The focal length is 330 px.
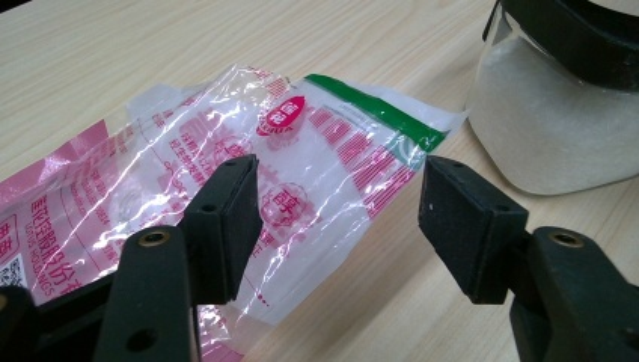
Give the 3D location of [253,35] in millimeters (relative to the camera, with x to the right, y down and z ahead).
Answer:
(-53, -119, 266)

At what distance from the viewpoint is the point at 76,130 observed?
221mm

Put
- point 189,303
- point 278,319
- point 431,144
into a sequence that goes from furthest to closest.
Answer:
point 431,144
point 278,319
point 189,303

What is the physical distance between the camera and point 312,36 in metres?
0.256

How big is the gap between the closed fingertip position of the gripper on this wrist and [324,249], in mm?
23

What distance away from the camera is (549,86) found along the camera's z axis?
0.126 metres

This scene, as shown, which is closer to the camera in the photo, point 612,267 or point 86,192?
point 612,267

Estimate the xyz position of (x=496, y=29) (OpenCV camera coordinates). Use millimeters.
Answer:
(82, -70, 150)

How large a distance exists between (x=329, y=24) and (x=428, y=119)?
159 millimetres

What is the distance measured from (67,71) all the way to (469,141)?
30.8 cm

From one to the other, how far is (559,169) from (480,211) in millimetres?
97

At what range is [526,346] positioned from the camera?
61 mm

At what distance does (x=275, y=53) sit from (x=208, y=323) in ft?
0.647

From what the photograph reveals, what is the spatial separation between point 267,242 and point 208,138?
0.206ft

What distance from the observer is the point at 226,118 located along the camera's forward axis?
6.48 inches

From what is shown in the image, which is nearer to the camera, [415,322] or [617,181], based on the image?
[415,322]

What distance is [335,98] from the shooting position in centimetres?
16.3

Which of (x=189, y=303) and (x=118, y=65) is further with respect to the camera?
(x=118, y=65)

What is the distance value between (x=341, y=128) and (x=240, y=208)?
0.082 metres

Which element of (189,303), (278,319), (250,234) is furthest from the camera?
(278,319)

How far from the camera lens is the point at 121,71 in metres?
0.256

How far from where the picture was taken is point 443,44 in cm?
23.3

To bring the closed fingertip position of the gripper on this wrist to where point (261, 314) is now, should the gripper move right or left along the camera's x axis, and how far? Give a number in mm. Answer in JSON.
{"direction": "left", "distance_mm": 30}

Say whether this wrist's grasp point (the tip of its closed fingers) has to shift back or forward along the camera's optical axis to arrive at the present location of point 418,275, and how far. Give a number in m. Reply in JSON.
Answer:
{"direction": "forward", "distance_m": 0.029}

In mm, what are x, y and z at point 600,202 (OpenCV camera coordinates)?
(133, 10, 154)

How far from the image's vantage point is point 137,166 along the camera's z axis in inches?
5.80

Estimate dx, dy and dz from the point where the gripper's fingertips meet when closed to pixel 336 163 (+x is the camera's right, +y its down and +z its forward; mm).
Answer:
(-2, -15, 27)
